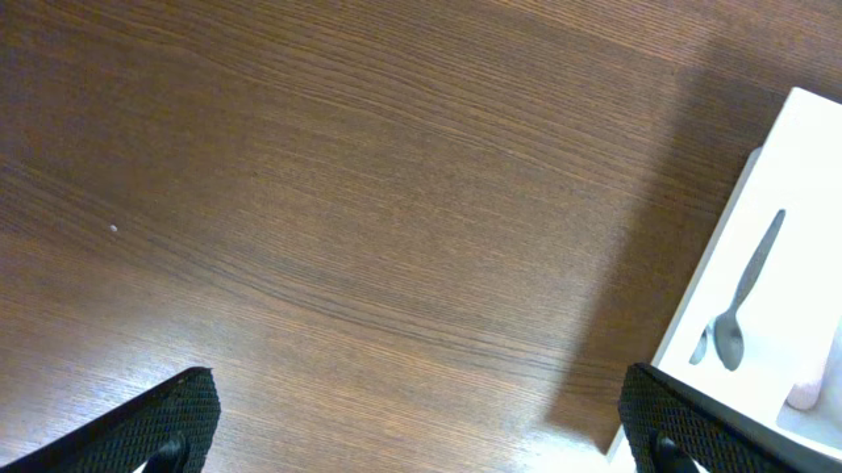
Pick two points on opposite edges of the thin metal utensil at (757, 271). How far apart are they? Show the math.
True size ≈ 12.3 cm
Edge pixels: (718, 354), (785, 212)
Size in pixels = √((785 - 718)² + (354 - 212)²) = 157 px
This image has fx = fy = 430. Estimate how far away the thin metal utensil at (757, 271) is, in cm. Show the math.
Distance from the camera = focal length × true size / size in pixels = 430 × 12.3 / 157 = 33.7 cm
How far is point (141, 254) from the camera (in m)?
0.342
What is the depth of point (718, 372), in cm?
34.4
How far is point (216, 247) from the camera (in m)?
0.341
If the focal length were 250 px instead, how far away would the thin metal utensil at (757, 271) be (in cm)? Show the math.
Distance from the camera = focal length × true size / size in pixels = 250 × 12.3 / 157 = 19.6 cm
